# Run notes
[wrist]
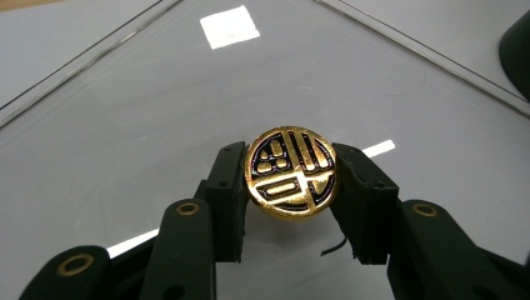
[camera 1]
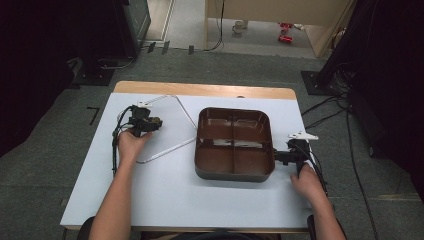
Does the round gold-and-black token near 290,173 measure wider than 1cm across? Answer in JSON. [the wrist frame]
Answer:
{"value": true}
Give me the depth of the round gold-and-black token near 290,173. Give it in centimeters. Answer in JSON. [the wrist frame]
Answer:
{"value_cm": 7.8}
